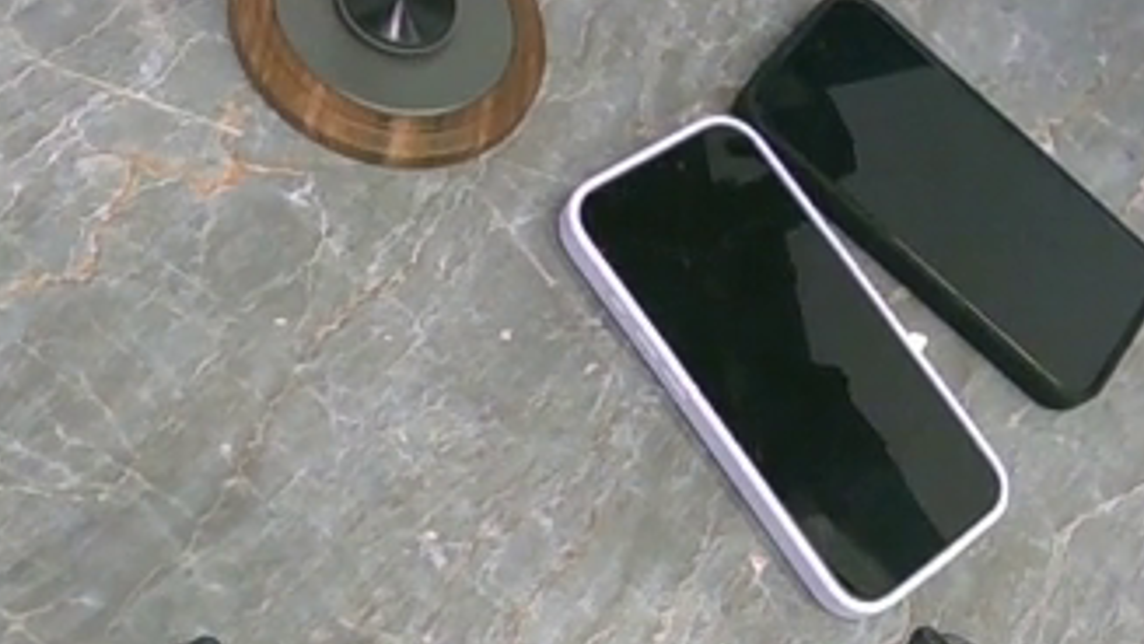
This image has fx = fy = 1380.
If the black phone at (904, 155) were pushed to the left in the image, would it end up nearer the photo's centre? yes
Should the camera swing left or right to carry the black phone away from the centre of the view? left
